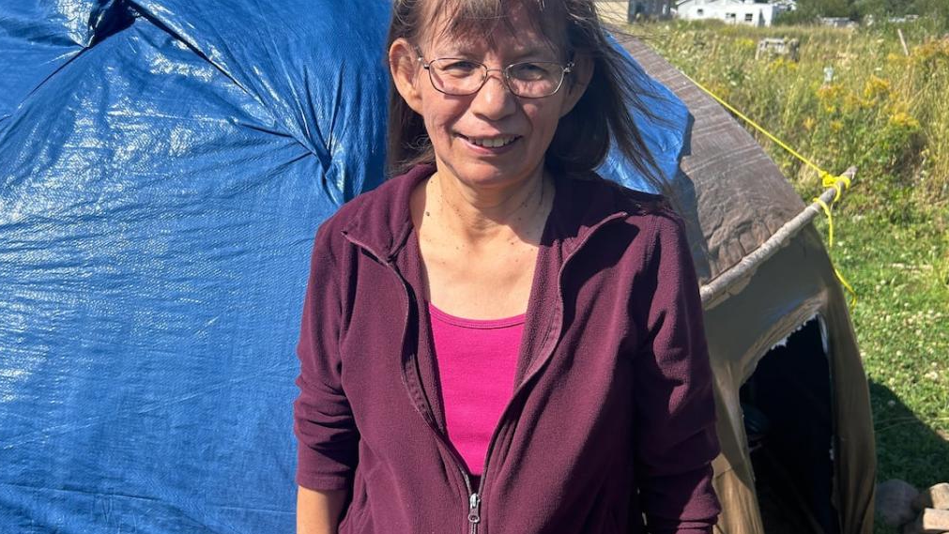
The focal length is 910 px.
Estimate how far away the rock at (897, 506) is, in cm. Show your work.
Endpoints: (897, 478), (897, 528)
True span ≈ 20.4 cm
Span in the image = 528 − 478 = 50 px
Depth = focal length × true span / span in the image = 910 × 20.4 / 50 = 371.3 cm
